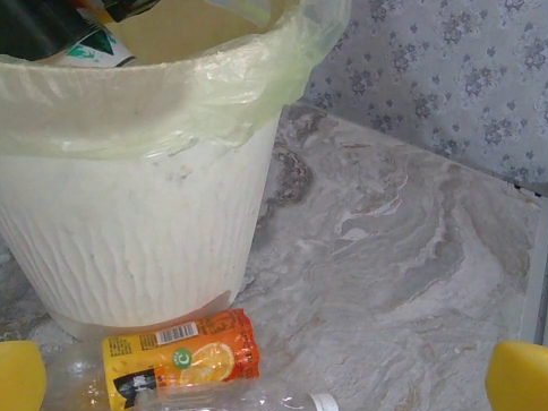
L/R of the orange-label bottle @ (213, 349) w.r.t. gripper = left
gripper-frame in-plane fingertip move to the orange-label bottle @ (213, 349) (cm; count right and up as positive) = [-4, -19]
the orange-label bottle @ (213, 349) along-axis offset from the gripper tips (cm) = 21
